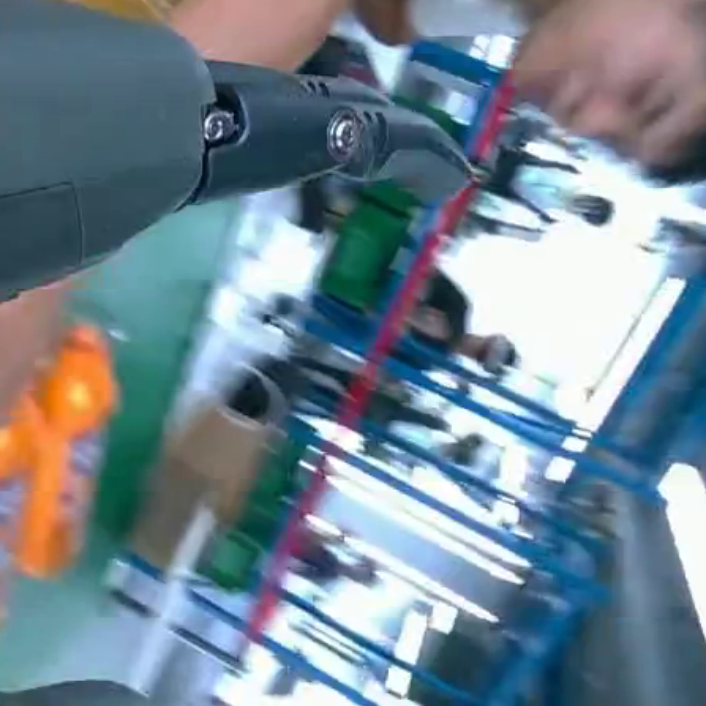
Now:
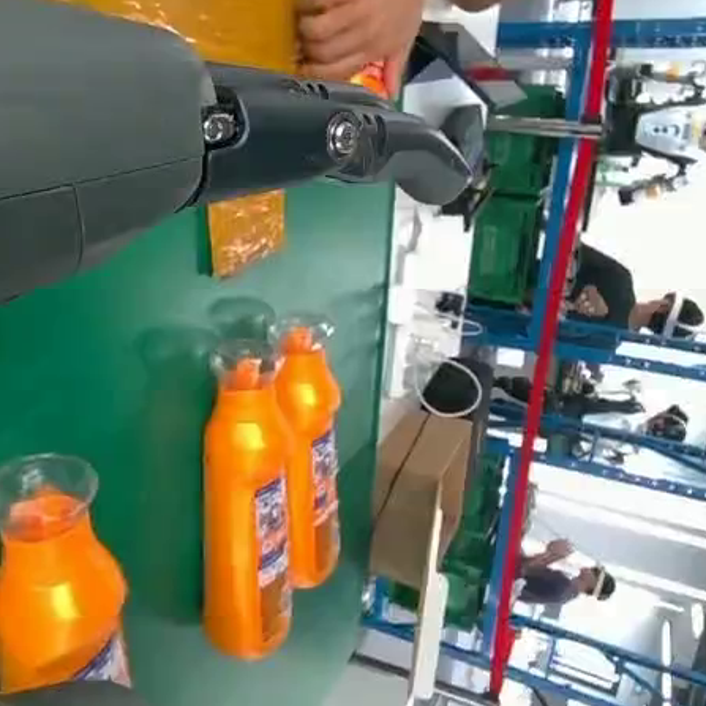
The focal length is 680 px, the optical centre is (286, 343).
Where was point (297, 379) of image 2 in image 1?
[70, 377]
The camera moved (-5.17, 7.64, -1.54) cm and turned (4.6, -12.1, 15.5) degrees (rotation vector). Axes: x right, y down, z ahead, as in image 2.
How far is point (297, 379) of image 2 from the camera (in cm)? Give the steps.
Match in image 1: (70, 377)
Lens distortion: small
Corrected for the turn = (70, 377) rotated by (-4.6, 12.1, -15.5) degrees = (241, 465)
Shift in y = 465 - 379 = 86 px
Pixels from centre = 465 - 343 = 122 px
Depth = (focal length × move down - pixels from centre × move ahead) / shift = (680 × 7.64 - 122 × (-1.54)) / 86 = (5195.2 - (-187.88)) / 86 = 5383.08 / 86 = 62.6 cm
